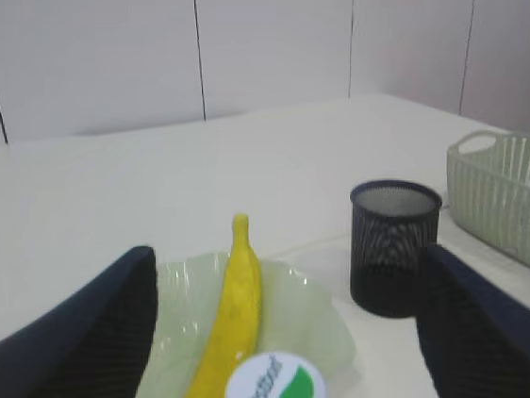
how far till the fingertips are even with the cap @ (274, 377)
(in inches) Use a full sentence.
Along where the gripper points, the separation between its tips and the cap @ (274, 377) is 0.5 in.
sideways + vertical offset from gripper axis to the cap @ (274, 377)
(in inches) Use a full sentence.
The alignment correction needed for the cap @ (274, 377) in the end effector's frame is 0.1 in to the left and 1.8 in down.
